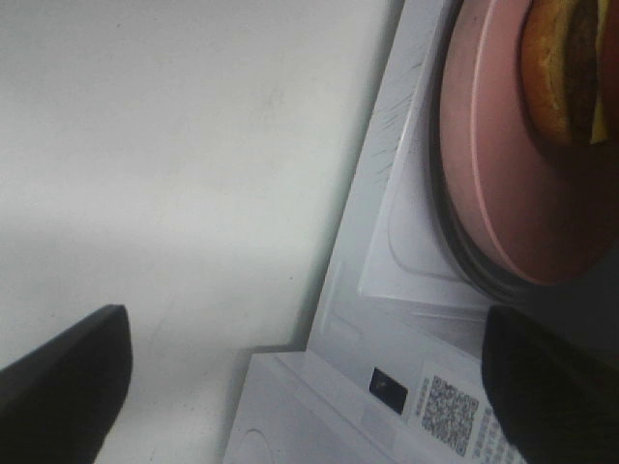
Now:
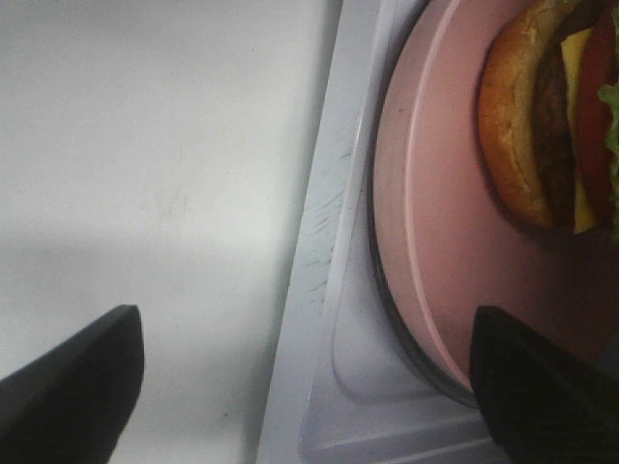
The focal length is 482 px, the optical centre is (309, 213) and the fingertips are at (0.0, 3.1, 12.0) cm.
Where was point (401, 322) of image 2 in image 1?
[455, 213]
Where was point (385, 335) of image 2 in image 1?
[430, 222]
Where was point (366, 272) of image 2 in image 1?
[422, 165]
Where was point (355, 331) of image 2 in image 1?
[408, 211]
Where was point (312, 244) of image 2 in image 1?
[380, 138]
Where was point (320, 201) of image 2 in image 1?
[389, 105]
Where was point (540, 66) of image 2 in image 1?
[577, 6]
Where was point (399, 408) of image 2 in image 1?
[431, 282]
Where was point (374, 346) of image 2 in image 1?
[421, 228]
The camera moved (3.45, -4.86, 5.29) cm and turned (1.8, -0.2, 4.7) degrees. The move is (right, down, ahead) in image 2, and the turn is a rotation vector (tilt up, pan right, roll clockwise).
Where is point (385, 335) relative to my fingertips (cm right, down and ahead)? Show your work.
Match in image 1: (430, 222)
Lens distortion: small
With the camera's turn undone = (430, 222) rotated by (-1.8, 0.2, -4.7) degrees = (433, 227)
Shift in y = 227 − 335 = -108 px
Pixels from centre = 227 − 213 = 14 px
Depth = (focal length × move down − pixels from centre × move ahead) ÷ shift = (482 × (-4.86) − 14 × 5.29) ÷ (-108) = (-2342.52 − 74.06) ÷ (-108) = -2416.58 ÷ (-108) = 22.4 cm
Right of the camera = (x − centre x) × depth ÷ focal length = (385 − 309) × 22.4 ÷ 482 = 3.5 cm
Down from the camera = (y − centre y) × depth ÷ focal length = (335 − 213) × 22.4 ÷ 482 = 5.7 cm
From the fingertips = (right, down, depth) − fingertips = (3.5, 5.7, 22.4) − (0.0, 3.1, 12.0) = (3.5, 2.6, 10.4) cm
Would the fingertips close on that exact spot? no
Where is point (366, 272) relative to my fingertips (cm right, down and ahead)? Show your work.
Match in image 1: (422, 165)
Lens distortion: small
With the camera's turn undone = (422, 165) rotated by (-1.8, 0.2, -4.7) degrees = (420, 171)
Shift in y = 171 − 272 = -101 px
Pixels from centre = 171 − 213 = -42 px
Depth = (focal length × move down − pixels from centre × move ahead) ÷ shift = (482 × (-4.86) − (-42) × 5.29) ÷ (-101) = (-2342.52 − (-222.18)) ÷ (-101) = -2120.34 ÷ (-101) = 21.0 cm
Right of the camera = (x − centre x) × depth ÷ focal length = (366 − 309) × 21.0 ÷ 482 = 2.5 cm
Down from the camera = (y − centre y) × depth ÷ focal length = (272 − 213) × 21.0 ÷ 482 = 2.6 cm
From the fingertips = (right, down, depth) − fingertips = (2.5, 2.6, 21.0) − (0.0, 3.1, 12.0) = (2.5, -0.5, 9.0) cm
Would the fingertips close on that exact spot? no
